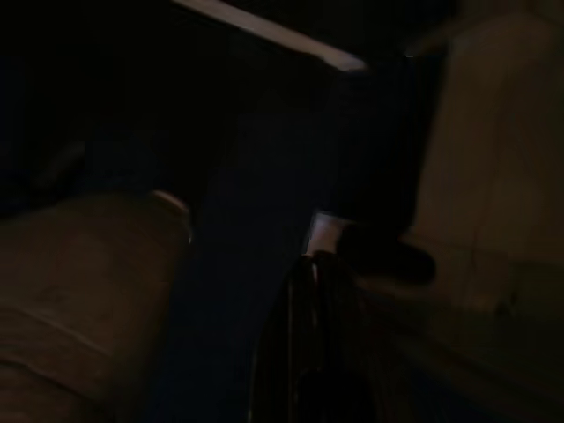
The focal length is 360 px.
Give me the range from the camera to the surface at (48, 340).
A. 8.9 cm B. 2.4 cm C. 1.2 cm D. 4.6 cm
A. 8.9 cm
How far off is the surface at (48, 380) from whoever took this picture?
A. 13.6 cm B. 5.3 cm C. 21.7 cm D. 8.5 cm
D. 8.5 cm
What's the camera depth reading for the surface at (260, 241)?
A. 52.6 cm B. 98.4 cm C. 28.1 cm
A. 52.6 cm
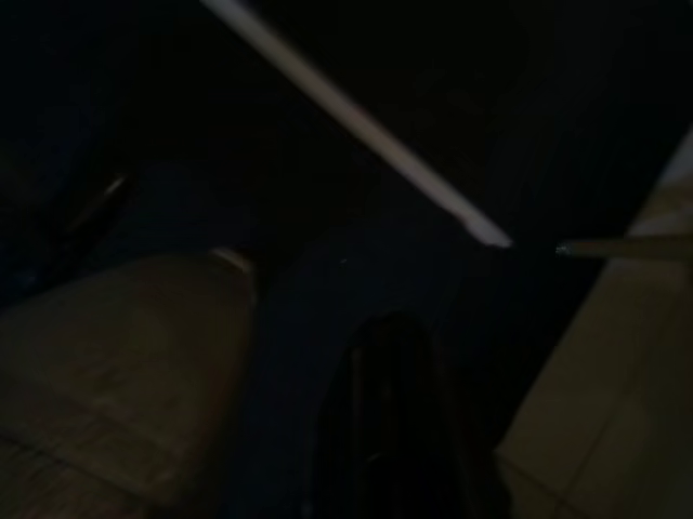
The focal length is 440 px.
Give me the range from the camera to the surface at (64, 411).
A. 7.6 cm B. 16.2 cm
A. 7.6 cm
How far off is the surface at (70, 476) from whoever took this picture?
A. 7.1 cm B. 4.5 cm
A. 7.1 cm
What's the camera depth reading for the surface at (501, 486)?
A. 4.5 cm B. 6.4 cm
B. 6.4 cm
